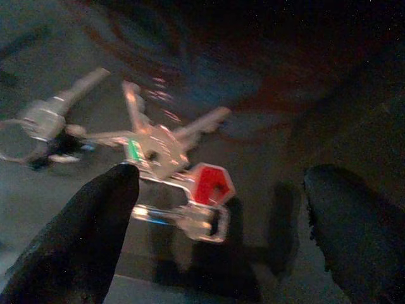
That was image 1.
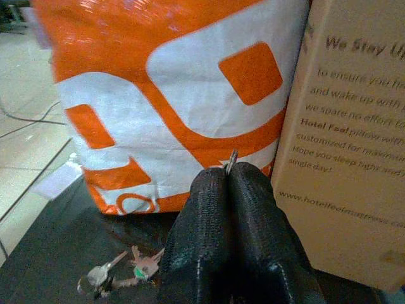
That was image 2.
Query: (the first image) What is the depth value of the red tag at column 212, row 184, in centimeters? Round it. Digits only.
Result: 12
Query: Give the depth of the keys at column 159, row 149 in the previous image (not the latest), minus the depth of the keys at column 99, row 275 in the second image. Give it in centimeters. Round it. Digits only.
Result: -19
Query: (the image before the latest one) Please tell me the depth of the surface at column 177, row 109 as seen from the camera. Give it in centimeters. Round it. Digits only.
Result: 14
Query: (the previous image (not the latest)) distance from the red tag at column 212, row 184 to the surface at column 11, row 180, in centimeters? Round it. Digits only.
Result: 10
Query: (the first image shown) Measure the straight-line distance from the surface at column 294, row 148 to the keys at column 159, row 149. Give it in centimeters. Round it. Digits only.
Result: 7
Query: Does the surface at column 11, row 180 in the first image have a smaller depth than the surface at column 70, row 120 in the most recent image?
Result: Yes
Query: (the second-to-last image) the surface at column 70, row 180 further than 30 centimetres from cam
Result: No
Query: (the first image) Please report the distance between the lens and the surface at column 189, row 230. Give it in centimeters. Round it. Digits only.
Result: 12
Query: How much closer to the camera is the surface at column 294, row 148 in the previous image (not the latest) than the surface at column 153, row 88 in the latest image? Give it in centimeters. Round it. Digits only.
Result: 13
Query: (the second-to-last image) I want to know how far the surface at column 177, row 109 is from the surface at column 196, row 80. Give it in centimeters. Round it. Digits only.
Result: 2
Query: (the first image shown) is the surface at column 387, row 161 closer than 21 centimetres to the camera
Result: Yes
